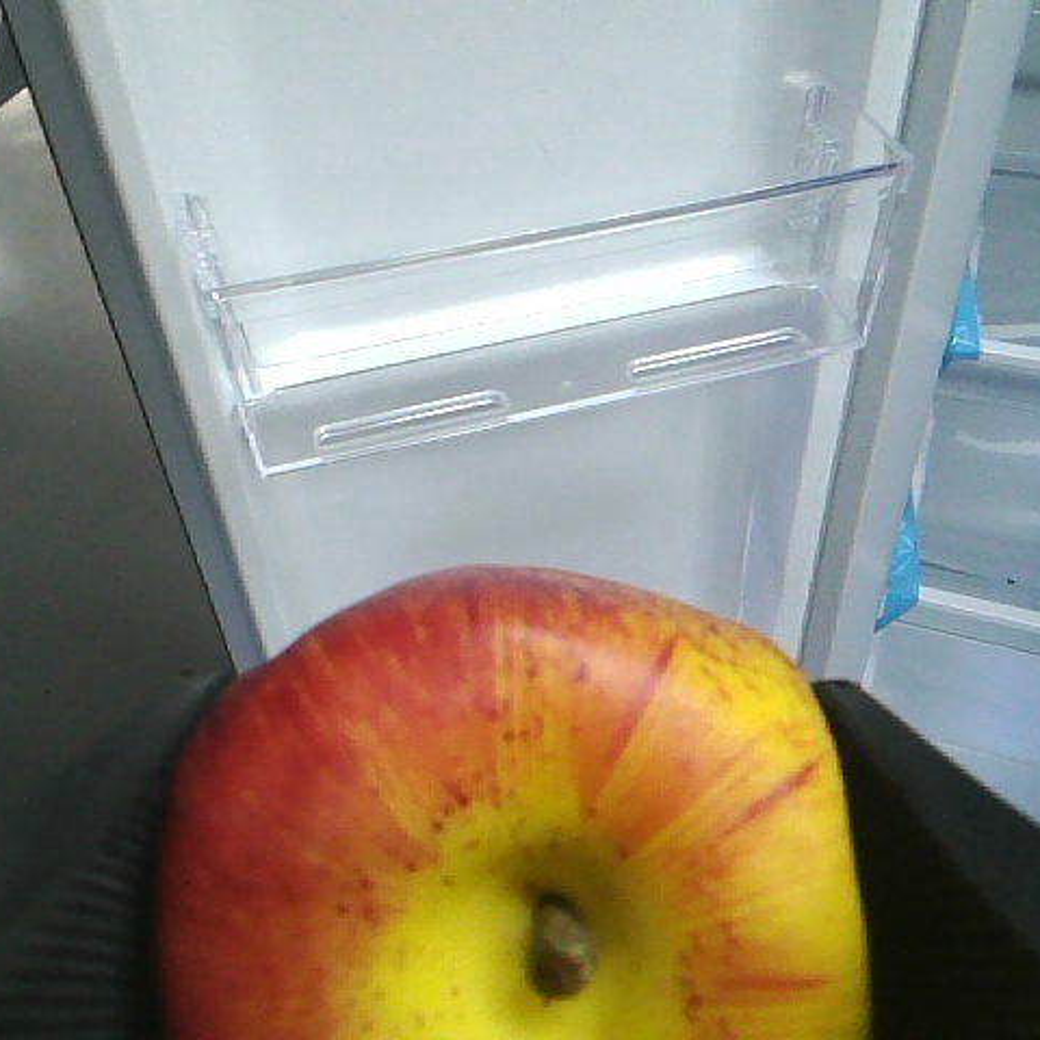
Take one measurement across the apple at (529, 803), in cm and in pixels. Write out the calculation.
Physical size ≈ 5.8 cm
Edge pixels: (170, 803), (843, 803)
Size in the image = 843 - 170 = 673 px
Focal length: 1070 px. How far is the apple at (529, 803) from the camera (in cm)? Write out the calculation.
Distance = focal length × physical size / size in the image = 1070 × 5.8 / 673 = 9.2 cm
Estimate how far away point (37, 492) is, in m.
2.146
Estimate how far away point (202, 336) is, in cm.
42.9
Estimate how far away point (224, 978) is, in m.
0.086
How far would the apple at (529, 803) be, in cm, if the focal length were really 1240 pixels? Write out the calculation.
Distance = focal length × physical size / size in the image = 1240 × 5.8 / 673 = 10.7 cm
